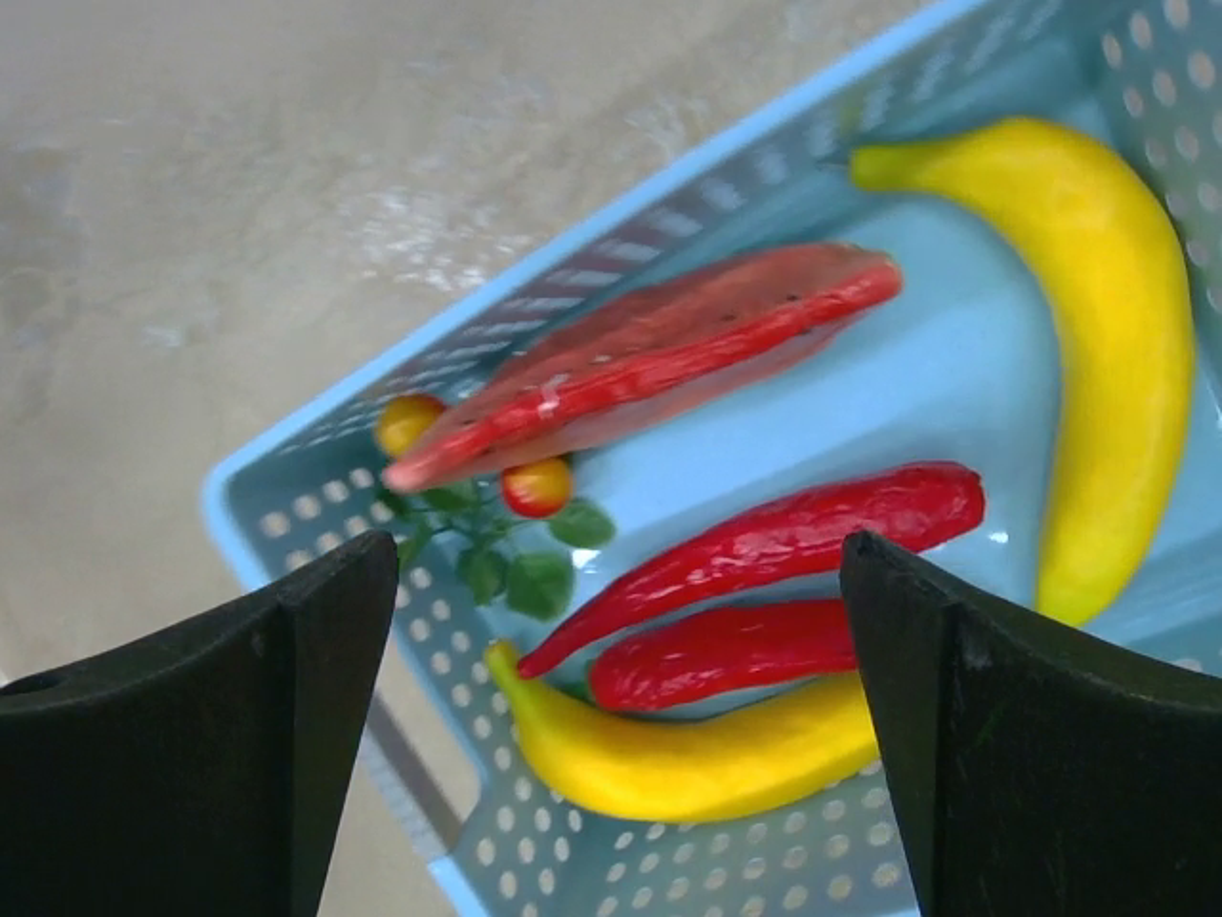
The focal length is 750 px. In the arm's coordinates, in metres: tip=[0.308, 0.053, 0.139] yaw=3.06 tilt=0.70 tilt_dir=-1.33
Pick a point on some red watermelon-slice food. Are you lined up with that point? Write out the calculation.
Red watermelon-slice food: pixel (673, 344)
Spot straight below the gripper: (711, 432)
Error right in the image: about -0.004 m
Error up in the image: about 0.034 m
Image right, in the arm's axes = (cos(yaw), sin(yaw)) = (cos(3.06), sin(3.06)) = (-0.997, 0.082)
Image up, in the arm's axes = (-sin(yaw), cos(yaw)) = (-0.082, -0.997)
Move = error right * image right + error up * image up = -0.004 * (-0.997, 0.082) + 0.034 * (-0.082, -0.997) = (0.001, -0.034) m
New position = tip + move = (0.308, 0.053) + (0.001, -0.034) = (0.309, 0.019) m
Length of the move = sqrt(0.001^2 + (-0.034)^2) = 0.034 m
Lined up (within 0.02 m)? 0.034 >= 0.02, so no
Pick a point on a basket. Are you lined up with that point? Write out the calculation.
Basket: pixel (948, 377)
Spot straight below the gripper: (711, 432)
Error right in the image: about 0.078 m
Error up in the image: about 0.020 m
Image right, in the arm's axes = (cos(yaw), sin(yaw)) = (cos(3.06), sin(3.06)) = (-0.997, 0.082)
Image up, in the arm's axes = (-sin(yaw), cos(yaw)) = (-0.082, -0.997)
Move = error right * image right + error up * image up = 0.078 * (-0.997, 0.082) + 0.020 * (-0.082, -0.997) = (-0.079, -0.014) m
New position = tip + move = (0.308, 0.053) + (-0.079, -0.014) = (0.229, 0.039) m
Length of the move = sqrt((-0.079)^2 + (-0.014)^2) = 0.080 m
Lined up (within 0.02 m)? 0.080 >= 0.02, so no
